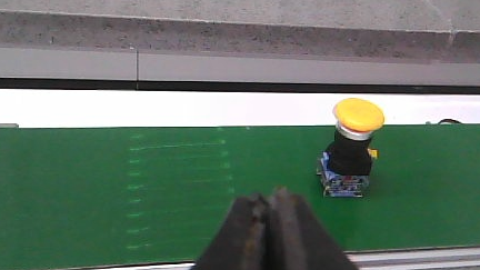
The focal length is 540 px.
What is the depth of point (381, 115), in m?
0.40
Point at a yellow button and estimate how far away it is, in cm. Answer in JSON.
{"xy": [358, 115], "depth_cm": 39.2}
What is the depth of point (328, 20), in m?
0.65
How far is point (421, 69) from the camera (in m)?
0.70
